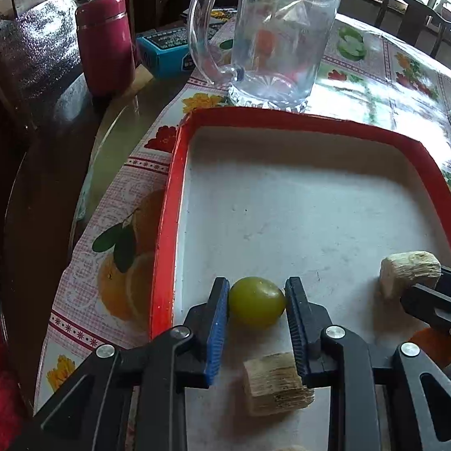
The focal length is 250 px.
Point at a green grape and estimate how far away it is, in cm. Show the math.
Pixel: (256, 302)
Edge pixels: (230, 289), (281, 315)
Size in pixels = √((281 − 230)² + (315 − 289)²) = 57 px
True size ≈ 2.7 cm
Distance from the camera = focal length × true size / size in pixels = 250 × 2.7 / 57 = 11.8 cm
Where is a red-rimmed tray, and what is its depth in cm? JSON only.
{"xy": [164, 238], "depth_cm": 11.3}
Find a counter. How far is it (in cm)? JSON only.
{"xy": [391, 75], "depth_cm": 28.9}
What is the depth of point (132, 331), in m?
0.111
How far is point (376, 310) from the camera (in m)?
0.134
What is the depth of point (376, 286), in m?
0.142
